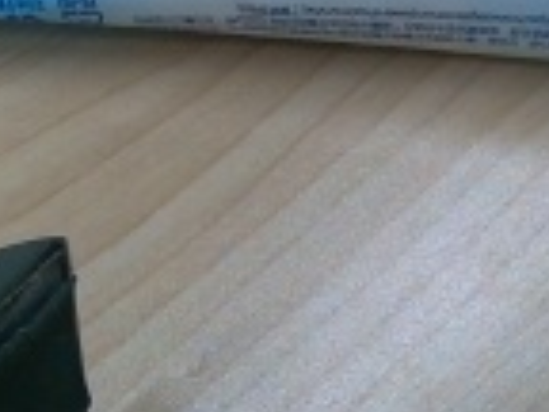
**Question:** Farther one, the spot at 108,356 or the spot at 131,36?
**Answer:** The spot at 131,36.

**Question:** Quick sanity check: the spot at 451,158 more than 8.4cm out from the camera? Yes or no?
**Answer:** Yes.

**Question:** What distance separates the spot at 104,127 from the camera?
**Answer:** 14.5cm.

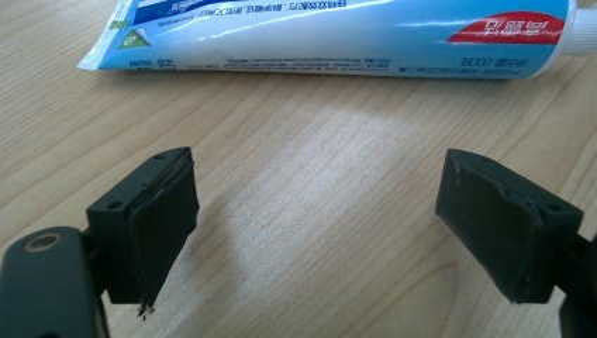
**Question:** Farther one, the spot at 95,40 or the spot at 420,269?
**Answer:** The spot at 95,40.

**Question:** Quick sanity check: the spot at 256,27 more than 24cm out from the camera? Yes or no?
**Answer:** No.

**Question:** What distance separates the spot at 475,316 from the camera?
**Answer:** 9.8cm.

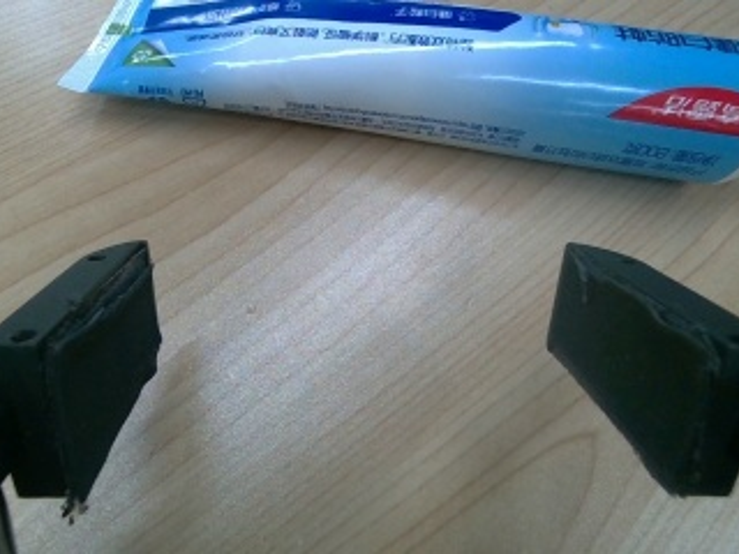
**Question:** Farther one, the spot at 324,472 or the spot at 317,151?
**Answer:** The spot at 317,151.

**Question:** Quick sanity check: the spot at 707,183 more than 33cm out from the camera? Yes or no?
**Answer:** No.

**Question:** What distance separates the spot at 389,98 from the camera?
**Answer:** 13.6cm.

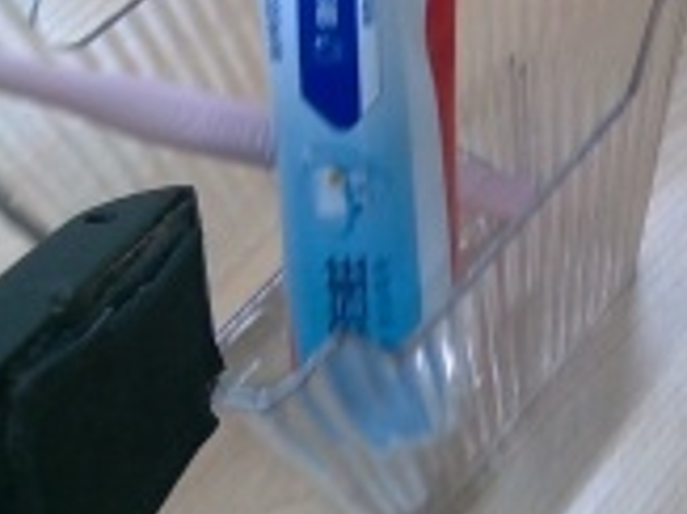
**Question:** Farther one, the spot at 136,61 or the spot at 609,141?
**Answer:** The spot at 136,61.

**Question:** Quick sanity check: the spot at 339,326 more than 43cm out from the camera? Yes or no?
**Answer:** No.

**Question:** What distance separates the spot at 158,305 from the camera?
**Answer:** 9.3cm.

